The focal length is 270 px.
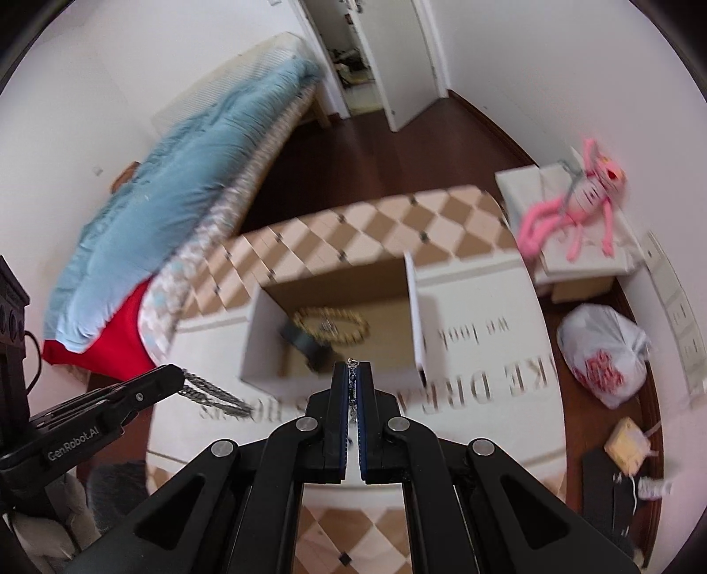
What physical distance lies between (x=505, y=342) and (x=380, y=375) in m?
0.15

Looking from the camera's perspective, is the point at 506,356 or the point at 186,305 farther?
the point at 186,305

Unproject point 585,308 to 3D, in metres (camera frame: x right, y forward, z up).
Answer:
(0.626, 0.529, -0.021)

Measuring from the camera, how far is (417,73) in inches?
55.52

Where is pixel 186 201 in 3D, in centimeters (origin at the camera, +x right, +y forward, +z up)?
(-39.9, 54.0, 24.1)

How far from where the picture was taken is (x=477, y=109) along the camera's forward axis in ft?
4.31

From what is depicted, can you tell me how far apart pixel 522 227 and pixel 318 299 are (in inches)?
22.54

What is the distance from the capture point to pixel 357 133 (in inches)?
66.37

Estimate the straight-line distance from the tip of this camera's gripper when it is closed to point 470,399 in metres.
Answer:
0.17

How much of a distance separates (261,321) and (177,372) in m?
0.16

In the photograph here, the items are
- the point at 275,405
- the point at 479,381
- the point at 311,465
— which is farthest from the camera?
the point at 275,405

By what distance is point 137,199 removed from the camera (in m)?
0.49

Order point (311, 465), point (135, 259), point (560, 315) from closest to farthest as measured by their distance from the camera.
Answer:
point (311, 465)
point (135, 259)
point (560, 315)

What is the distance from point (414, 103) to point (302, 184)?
1.04 metres

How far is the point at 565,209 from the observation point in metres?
0.55

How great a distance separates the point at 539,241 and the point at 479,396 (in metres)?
0.51

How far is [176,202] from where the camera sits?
0.52m

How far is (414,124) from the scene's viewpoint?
1538mm

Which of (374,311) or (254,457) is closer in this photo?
(254,457)

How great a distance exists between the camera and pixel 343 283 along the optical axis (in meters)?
0.31

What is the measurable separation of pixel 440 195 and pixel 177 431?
556 millimetres

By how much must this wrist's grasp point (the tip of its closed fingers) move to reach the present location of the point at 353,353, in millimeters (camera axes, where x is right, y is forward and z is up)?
(1, 176, -23)

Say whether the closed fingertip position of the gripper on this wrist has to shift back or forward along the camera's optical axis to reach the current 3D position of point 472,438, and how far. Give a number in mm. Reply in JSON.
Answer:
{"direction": "forward", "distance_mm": 87}

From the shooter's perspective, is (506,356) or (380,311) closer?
(506,356)

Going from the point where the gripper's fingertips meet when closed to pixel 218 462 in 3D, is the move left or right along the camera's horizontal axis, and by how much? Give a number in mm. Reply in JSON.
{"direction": "left", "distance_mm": 36}

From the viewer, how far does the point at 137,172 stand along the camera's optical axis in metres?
1.28

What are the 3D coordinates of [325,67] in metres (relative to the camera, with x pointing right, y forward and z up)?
(-0.201, 1.522, 1.801)
